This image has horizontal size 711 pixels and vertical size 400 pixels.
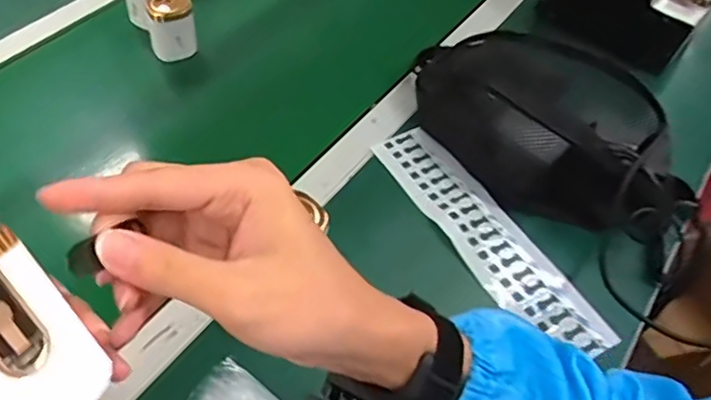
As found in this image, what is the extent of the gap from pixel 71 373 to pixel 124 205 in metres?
0.070

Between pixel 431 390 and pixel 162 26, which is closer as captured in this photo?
pixel 431 390

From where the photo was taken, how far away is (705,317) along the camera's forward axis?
133.6 centimetres

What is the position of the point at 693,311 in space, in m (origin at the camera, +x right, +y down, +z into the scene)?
(0.688, 0.223, 1.344)

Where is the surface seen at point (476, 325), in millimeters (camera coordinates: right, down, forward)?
(68, 72, 363)

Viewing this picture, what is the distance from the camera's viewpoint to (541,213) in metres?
0.637

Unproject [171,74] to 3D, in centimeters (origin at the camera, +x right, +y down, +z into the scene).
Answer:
(-24.0, -16.3, 72.5)

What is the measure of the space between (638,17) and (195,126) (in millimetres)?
584

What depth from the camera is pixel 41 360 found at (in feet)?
0.640

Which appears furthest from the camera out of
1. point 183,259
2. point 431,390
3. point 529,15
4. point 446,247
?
point 529,15

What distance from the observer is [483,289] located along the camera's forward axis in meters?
0.578

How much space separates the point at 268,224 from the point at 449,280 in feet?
1.195

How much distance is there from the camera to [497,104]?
2.116 feet

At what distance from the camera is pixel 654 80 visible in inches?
33.14

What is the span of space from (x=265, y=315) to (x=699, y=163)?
1374 millimetres

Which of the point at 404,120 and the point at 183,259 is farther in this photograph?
the point at 404,120

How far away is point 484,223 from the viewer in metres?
0.621

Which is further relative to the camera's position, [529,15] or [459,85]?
[529,15]

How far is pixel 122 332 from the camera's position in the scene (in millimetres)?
250

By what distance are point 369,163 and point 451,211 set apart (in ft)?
0.335

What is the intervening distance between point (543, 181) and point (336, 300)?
1.427ft

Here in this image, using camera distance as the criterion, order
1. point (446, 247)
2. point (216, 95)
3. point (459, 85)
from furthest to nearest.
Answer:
point (216, 95) > point (459, 85) > point (446, 247)

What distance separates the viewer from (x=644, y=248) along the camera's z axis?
60.2 centimetres
